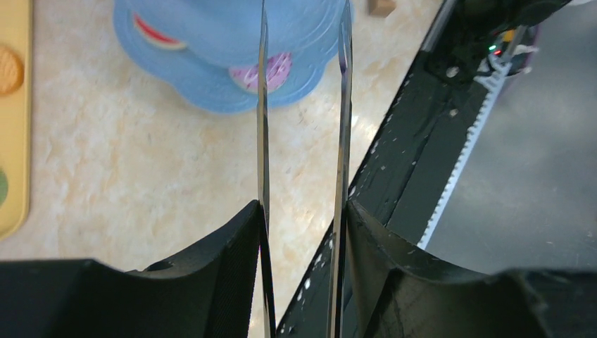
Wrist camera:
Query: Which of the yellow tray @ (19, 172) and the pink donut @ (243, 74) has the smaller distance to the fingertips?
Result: The pink donut.
